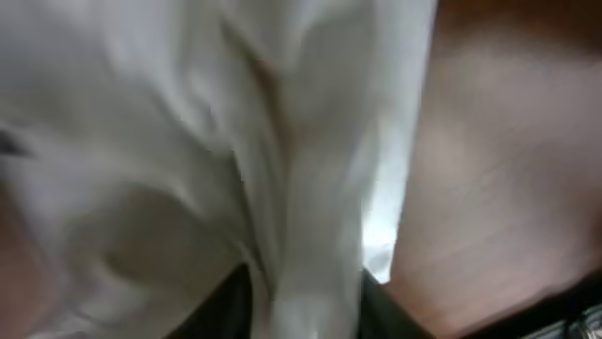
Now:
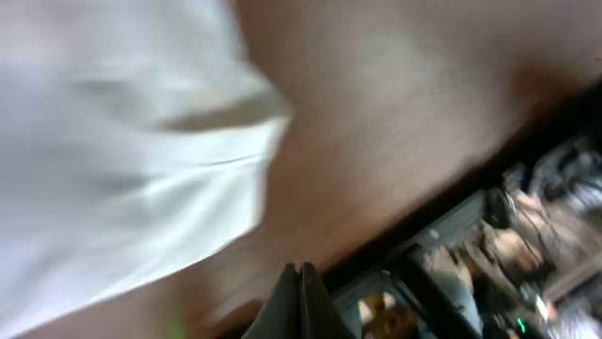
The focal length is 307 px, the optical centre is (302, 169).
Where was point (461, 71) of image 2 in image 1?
[546, 221]
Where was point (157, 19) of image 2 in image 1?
[370, 180]
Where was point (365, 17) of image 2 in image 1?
[483, 185]
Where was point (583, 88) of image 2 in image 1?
out of view
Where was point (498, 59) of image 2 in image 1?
[577, 216]
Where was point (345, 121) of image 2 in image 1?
[454, 245]
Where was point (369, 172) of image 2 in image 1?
[461, 284]
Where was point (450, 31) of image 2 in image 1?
[540, 196]
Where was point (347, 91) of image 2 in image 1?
[460, 227]
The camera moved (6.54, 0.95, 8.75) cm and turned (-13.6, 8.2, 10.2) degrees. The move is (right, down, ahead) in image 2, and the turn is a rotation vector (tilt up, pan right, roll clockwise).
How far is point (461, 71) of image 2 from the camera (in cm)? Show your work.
In image 1: (546, 221)
Lens distortion: small
Corrected for the turn = (546, 221) rotated by (13.6, -8.2, -10.2) degrees = (481, 110)
Parallax in y = 110 - 71 = 39 px
Pixels from centre = 110 - 169 = -59 px
Depth = (focal length * move down - pixels from centre * move ahead) / parallax = (307 * 0.95 - (-59) * 8.75) / 39 = (291.65 - (-516.25)) / 39 = 807.9 / 39 = 20.7 cm
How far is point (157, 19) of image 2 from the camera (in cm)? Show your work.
In image 1: (370, 180)
Lens distortion: small
Corrected for the turn = (370, 180) rotated by (13.6, -8.2, -10.2) degrees = (320, 99)
Parallax in x = 320 - 157 = 163 px
Pixels from centre = 320 - 302 = 18 px
Depth = (focal length * move right - pixels from centre * move ahead) / parallax = (307 * 6.54 - 18 * 8.75) / 163 = (2007.78 - 157.5) / 163 = 1850.28 / 163 = 11.4 cm
